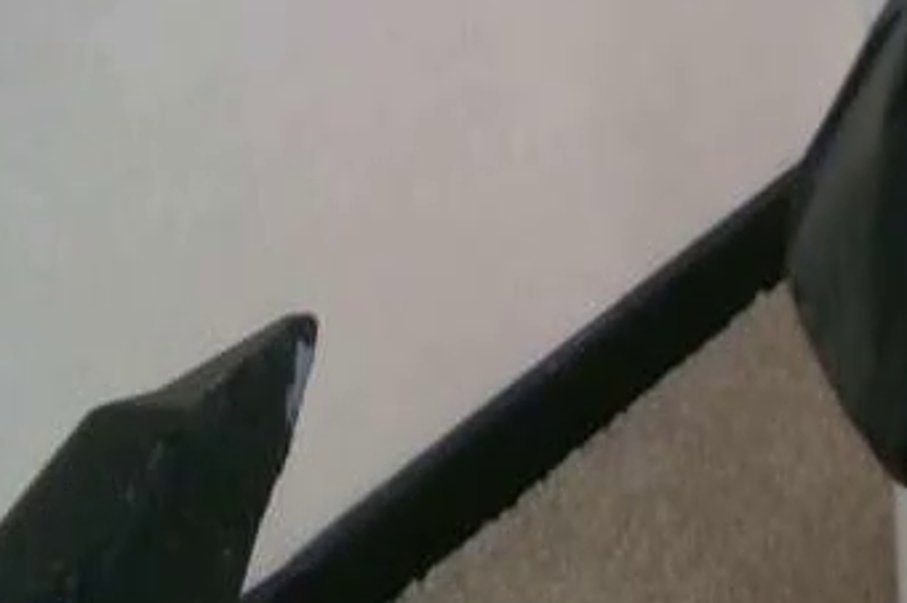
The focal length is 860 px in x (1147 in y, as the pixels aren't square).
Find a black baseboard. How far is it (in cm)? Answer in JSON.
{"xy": [468, 476], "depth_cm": 47.8}
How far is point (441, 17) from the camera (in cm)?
39.3
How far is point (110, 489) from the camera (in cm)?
8.5
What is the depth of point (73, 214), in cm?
32.6
